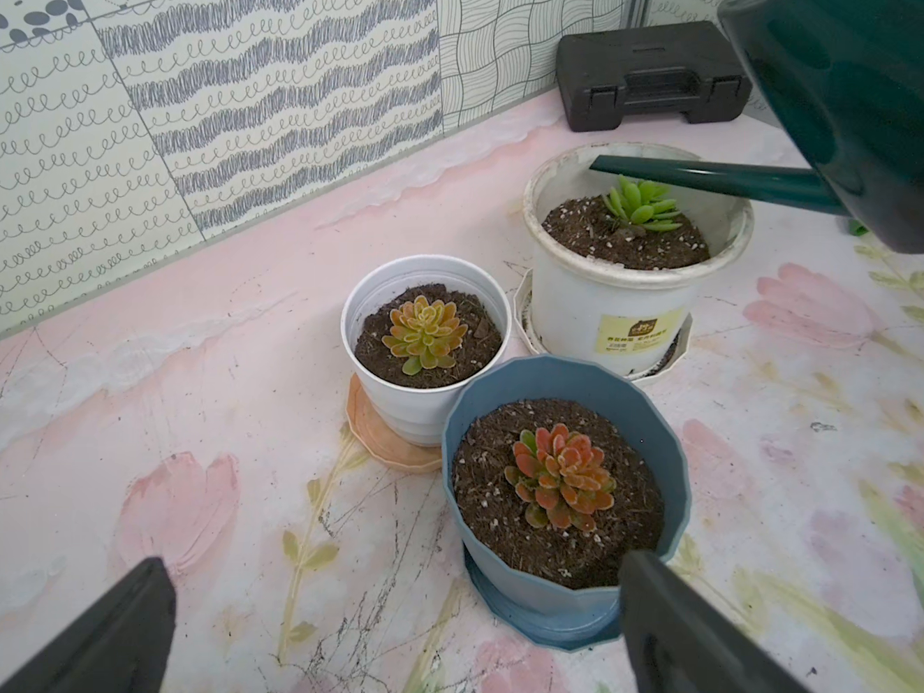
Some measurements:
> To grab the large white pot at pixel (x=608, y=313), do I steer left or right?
Right
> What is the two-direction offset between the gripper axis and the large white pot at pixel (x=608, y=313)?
Right by 0.167 m / down by 0.078 m
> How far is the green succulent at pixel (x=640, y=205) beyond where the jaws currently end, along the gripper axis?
0.330 m
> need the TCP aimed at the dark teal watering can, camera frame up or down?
Up
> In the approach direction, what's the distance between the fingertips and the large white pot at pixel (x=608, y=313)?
0.269 m
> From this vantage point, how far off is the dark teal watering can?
0.203 m
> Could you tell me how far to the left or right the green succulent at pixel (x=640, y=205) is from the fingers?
Right by 0.205 m
